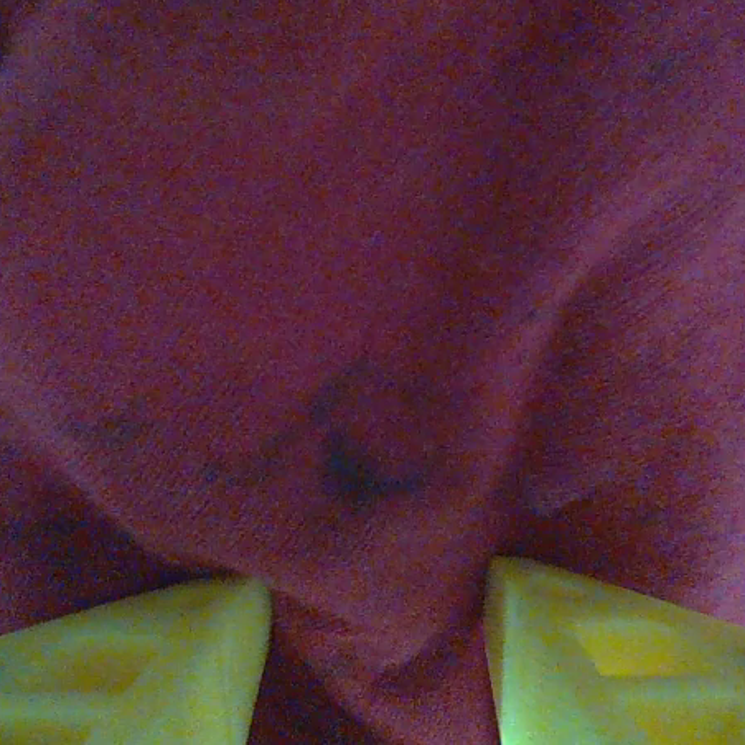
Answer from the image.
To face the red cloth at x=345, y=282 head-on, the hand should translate 0.3 centimetres left and 4.8 centimetres up.
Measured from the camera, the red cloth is 7.0 centimetres away.
